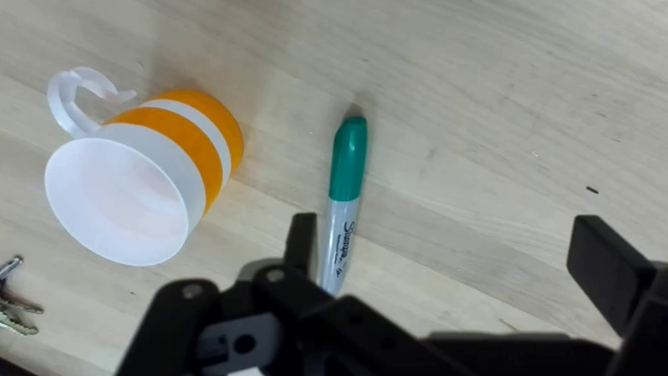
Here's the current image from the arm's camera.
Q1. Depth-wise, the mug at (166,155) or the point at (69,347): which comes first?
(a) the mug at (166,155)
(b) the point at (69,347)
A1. a

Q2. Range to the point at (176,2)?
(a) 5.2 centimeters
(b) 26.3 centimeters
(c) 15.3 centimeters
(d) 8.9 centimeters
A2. b

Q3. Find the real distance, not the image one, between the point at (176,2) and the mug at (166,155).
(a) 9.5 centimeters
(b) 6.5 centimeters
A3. a

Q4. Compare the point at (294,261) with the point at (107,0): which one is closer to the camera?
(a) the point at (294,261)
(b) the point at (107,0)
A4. a

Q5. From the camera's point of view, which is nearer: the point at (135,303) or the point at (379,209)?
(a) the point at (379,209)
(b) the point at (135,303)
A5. a

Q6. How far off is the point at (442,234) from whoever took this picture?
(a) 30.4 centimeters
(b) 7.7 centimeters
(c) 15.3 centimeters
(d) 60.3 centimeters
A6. a

